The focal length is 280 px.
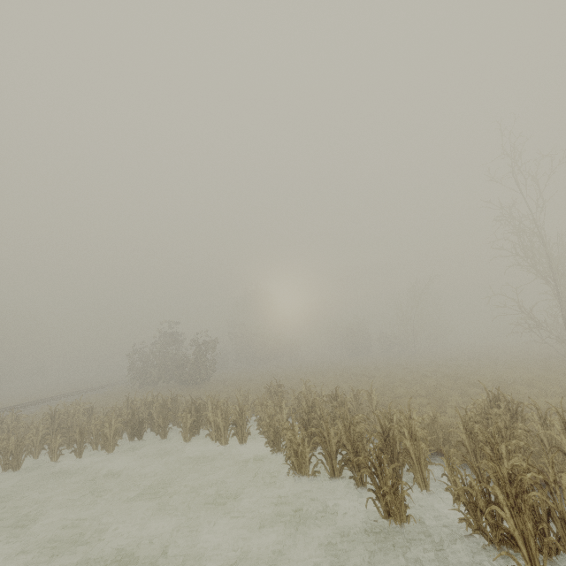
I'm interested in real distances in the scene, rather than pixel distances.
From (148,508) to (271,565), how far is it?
441cm

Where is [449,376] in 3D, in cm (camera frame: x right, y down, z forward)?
(1068, 598, 1812)

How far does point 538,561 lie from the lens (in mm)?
3908

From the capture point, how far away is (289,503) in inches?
298

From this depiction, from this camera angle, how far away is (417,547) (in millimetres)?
5387

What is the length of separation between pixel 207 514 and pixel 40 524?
4.61 metres

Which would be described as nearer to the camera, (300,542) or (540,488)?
(540,488)

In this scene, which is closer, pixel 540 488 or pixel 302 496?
pixel 540 488

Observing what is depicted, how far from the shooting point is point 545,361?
811 inches

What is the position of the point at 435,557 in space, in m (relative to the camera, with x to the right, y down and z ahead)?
(2.76, 4.97, 5.12)

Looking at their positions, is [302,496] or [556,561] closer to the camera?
[556,561]

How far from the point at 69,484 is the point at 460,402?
15.7 meters

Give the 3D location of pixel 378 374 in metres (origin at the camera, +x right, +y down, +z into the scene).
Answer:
(8.15, 7.85, 24.27)

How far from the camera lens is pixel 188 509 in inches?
308

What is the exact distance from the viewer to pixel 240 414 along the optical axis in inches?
455

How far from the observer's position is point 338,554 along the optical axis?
18.4ft

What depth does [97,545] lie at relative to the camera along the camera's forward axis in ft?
22.0

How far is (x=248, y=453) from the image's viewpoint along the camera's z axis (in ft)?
36.4

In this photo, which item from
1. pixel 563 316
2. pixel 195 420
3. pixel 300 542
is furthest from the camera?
pixel 563 316

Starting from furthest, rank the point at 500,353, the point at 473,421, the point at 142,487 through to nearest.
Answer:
the point at 500,353, the point at 142,487, the point at 473,421

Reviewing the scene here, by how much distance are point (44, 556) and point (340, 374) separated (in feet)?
69.2
